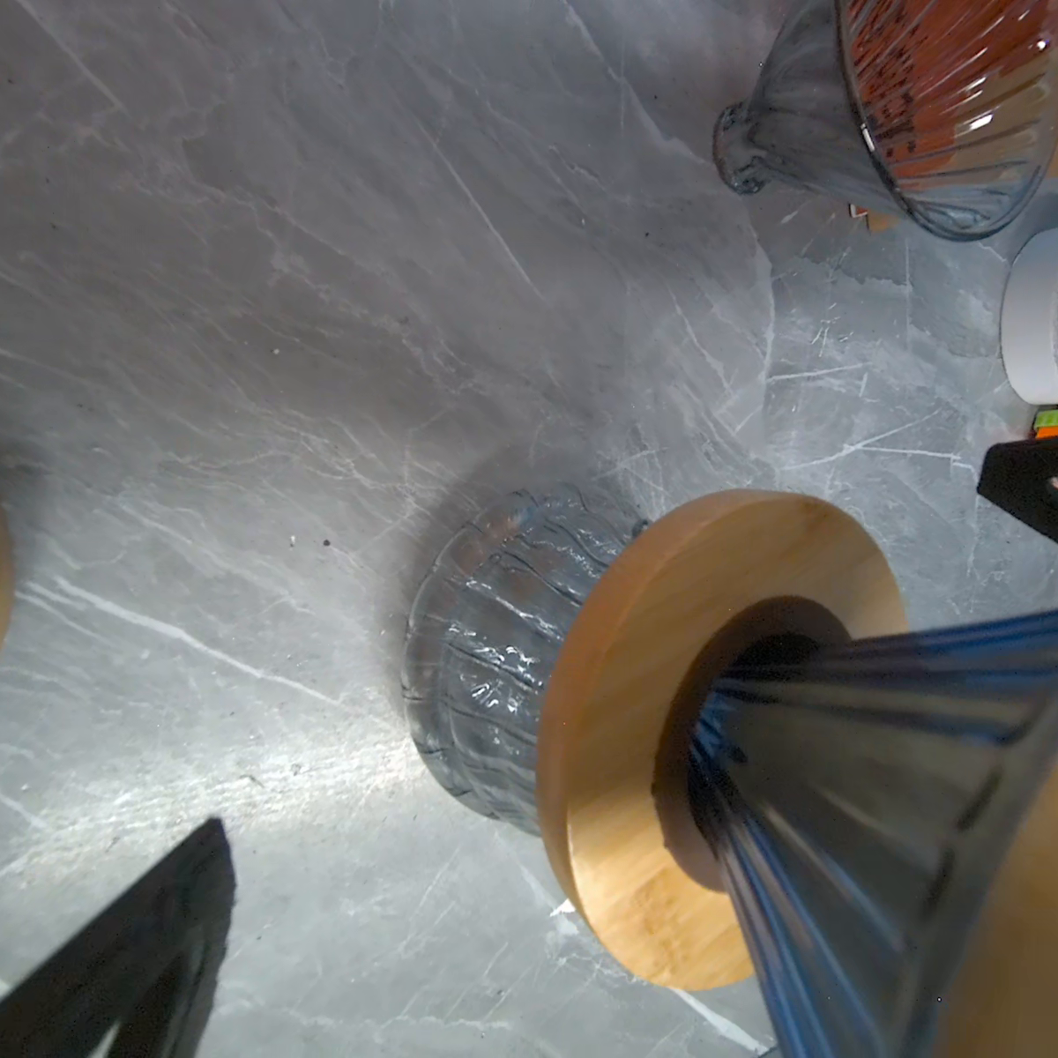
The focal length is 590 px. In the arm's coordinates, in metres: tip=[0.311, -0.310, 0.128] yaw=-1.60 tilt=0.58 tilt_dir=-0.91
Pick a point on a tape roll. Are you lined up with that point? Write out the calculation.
Tape roll: at (1046, 376)
Going straight down, the gripper lands at: (356, 649)
Error right in the picture ≈ 0.376 m
Error up in the picture ≈ 0.097 m
Picture right, in the arm's axes = (cos(yaw), sin(yaw)) = (cos(-1.60), sin(-1.60)) = (-0.029, -1.000)
Picture up, in the arm's axes = (-sin(yaw), cos(yaw)) = (1.000, -0.029)
Move = error right × picture right + error up × picture up = 0.376 × (-0.029, -1.000) + 0.097 × (1.000, -0.029) = (0.086, -0.379) m
New position = tip + move = (0.311, -0.310) + (0.086, -0.379) = (0.397, -0.689) m
Length of the move = √(0.086² + (-0.379)²) = 0.389 m
Lined up (within 0.02 m)? 0.389 ≥ 0.02, so no
